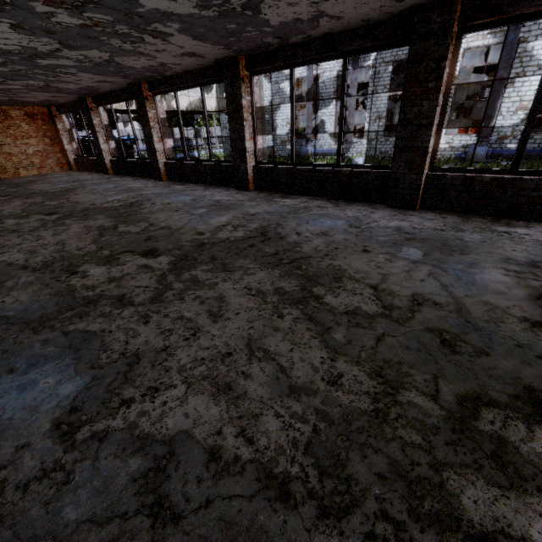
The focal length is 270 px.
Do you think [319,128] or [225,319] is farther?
[319,128]

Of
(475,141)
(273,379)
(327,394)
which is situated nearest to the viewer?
(327,394)

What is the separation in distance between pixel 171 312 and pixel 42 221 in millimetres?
5479

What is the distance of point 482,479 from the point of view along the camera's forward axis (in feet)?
4.43

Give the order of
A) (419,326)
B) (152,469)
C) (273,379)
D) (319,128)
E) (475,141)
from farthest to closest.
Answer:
(319,128) > (475,141) > (419,326) > (273,379) > (152,469)

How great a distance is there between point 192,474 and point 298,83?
33.1 meters

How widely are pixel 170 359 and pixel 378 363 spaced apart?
1617 mm

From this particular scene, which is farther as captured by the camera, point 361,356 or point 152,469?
point 361,356

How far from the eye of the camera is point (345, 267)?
344 centimetres

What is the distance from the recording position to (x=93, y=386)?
77.3 inches

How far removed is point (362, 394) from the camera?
1809mm

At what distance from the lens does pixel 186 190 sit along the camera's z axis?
8500 millimetres

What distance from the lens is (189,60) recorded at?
676cm

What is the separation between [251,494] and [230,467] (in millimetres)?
167

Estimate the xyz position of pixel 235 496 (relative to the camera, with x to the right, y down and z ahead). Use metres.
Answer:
(-0.18, 1.11, 1.33)

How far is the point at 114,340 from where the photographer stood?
2404mm

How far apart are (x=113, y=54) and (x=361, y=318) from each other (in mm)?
7568

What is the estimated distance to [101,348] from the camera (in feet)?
7.59

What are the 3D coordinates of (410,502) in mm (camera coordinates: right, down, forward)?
(659, 1095, 1281)

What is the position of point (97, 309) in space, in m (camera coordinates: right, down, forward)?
(-1.82, 0.40, 2.84)

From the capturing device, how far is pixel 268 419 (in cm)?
168

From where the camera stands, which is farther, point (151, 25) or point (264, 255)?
point (151, 25)

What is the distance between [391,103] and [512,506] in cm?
4509
